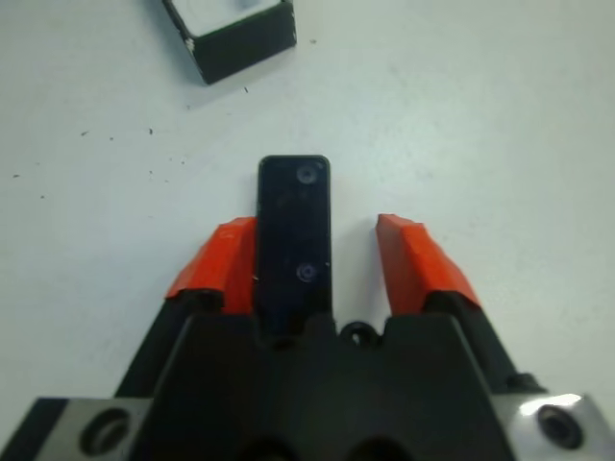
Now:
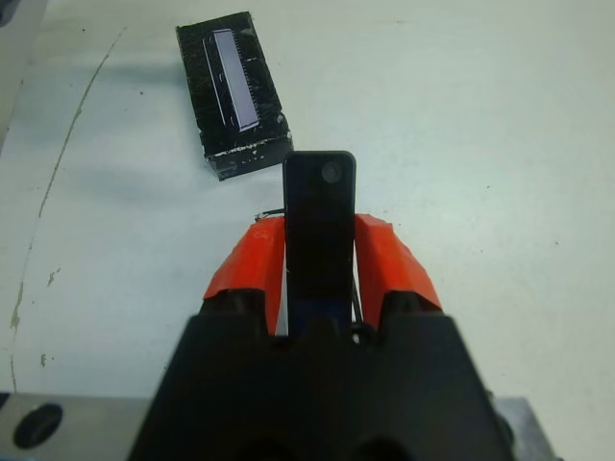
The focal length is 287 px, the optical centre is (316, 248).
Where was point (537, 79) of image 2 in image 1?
out of view
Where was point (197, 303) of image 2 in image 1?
[88, 41]
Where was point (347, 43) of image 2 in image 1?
out of view
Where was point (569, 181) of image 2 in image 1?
out of view
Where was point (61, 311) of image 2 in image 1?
out of view
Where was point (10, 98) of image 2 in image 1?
out of view
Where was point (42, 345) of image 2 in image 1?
out of view
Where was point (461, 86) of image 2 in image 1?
out of view
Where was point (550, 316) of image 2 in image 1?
out of view
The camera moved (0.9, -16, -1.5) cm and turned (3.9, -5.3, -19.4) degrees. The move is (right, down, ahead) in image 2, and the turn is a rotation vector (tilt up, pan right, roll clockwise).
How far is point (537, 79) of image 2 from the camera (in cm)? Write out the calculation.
Match in image 1: out of view, so can't triangulate
Depth: about 21.0 cm
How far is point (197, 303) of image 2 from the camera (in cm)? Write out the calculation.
Match in image 1: (88, 41)
Lens distortion: too large to triangulate
Depth: about 17.5 cm
